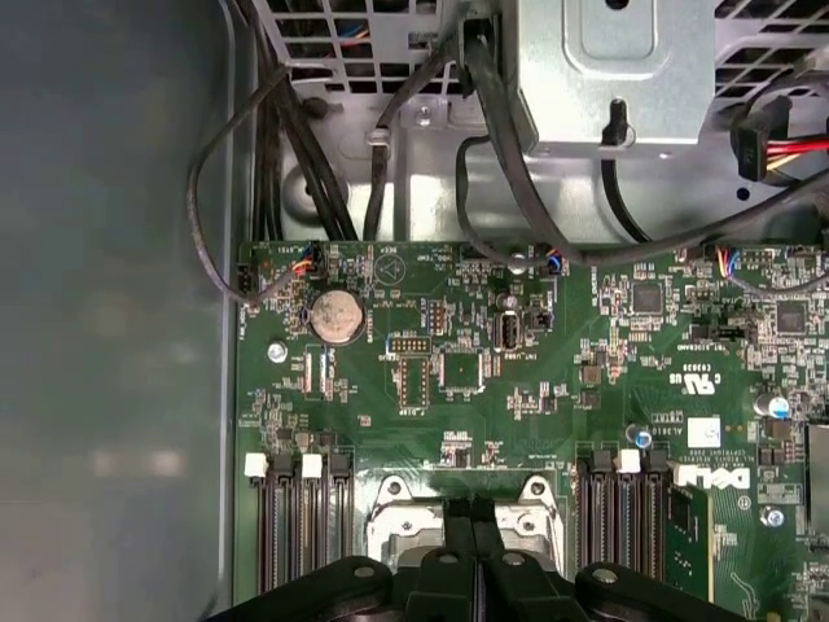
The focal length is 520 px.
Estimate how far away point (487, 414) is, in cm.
20.1
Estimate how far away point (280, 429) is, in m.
0.200
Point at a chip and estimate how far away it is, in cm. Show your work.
Pixel: (790, 310)
Edge pixels: (792, 301), (792, 333)
Size in the image = 333 - 301 = 32 px
Actual size ≈ 1.3 cm
Depth = focal length * actual size / size in the image = 520 * 1.3 / 32 = 21.1 cm
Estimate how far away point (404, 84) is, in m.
0.198
